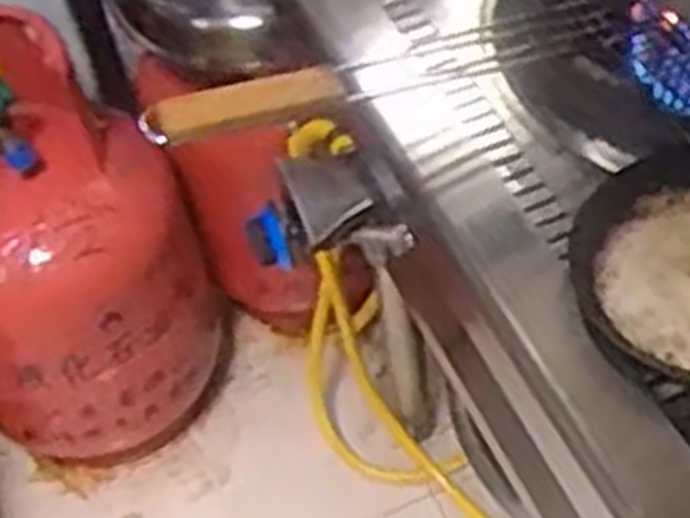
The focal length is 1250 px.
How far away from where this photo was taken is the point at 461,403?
60.01 inches

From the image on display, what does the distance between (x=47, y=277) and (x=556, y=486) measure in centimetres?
63.5

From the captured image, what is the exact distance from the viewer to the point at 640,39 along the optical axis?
0.939 m

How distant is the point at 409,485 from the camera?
165.2 centimetres

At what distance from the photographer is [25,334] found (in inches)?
56.52

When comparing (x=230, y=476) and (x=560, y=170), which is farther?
(x=230, y=476)

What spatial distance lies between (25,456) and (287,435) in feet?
1.132

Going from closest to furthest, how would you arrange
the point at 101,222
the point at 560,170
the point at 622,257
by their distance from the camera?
the point at 622,257 → the point at 560,170 → the point at 101,222

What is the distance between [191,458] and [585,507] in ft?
1.791

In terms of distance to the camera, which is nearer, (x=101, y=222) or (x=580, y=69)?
(x=580, y=69)

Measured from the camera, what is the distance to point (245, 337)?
187.2 centimetres

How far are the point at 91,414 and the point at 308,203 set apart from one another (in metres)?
0.688

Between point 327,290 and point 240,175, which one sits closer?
point 240,175

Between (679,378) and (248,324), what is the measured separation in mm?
1178

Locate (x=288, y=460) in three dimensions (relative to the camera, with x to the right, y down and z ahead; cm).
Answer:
(-7.5, 27.1, 170.8)

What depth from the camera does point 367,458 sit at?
167.8 cm

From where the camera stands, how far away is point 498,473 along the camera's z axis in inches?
60.02

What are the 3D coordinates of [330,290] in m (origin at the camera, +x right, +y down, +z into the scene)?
(-0.018, 0.041, 1.629)

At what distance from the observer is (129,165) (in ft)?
4.785

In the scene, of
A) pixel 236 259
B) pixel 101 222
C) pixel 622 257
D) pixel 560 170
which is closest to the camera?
pixel 622 257

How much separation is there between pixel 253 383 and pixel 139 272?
47.4 centimetres

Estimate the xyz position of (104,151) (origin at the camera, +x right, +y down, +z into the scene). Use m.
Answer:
(-0.270, -0.121, 1.437)

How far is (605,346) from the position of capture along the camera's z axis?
801mm
